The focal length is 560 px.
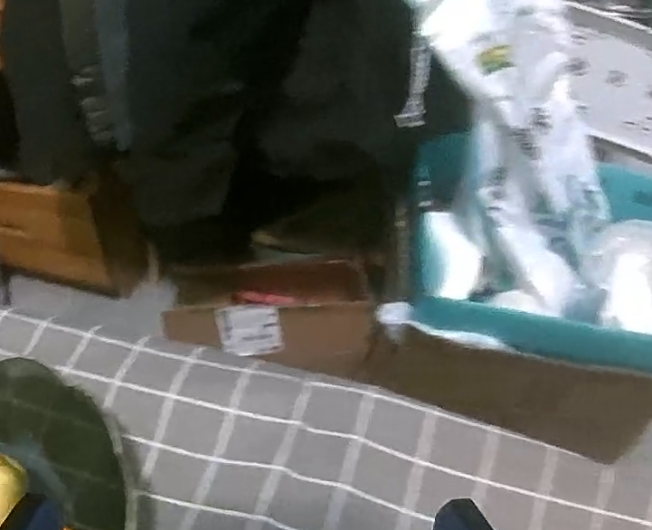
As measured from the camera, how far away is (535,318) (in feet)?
1.465

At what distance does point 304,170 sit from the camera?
0.621 meters

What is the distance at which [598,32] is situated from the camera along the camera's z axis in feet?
1.855

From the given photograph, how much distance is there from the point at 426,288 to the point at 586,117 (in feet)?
1.228

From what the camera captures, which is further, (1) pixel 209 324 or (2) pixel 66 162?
(1) pixel 209 324

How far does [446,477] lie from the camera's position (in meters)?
0.308

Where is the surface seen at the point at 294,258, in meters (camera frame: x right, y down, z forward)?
(-0.046, -0.010, 0.822)

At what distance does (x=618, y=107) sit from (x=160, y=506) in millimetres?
665

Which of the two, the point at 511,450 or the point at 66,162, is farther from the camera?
the point at 66,162

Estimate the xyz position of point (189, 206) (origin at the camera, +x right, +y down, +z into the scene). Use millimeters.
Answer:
(-138, -62, 560)

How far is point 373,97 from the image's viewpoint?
0.531m

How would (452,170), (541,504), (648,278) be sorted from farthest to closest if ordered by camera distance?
1. (452,170)
2. (648,278)
3. (541,504)

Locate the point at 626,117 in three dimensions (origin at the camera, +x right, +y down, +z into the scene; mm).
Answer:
(384, -200, 622)

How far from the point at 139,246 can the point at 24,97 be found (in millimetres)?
381

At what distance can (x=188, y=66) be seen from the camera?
18.42 inches

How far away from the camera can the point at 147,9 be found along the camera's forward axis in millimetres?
433

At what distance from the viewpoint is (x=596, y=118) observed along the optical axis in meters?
0.638

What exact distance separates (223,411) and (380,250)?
54.3 cm

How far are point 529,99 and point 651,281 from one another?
21.2 cm

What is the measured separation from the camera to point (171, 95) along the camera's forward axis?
482 millimetres

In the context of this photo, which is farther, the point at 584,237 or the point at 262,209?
the point at 262,209

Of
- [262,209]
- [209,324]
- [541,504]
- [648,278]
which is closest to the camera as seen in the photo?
[541,504]

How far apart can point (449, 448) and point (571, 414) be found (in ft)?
0.893
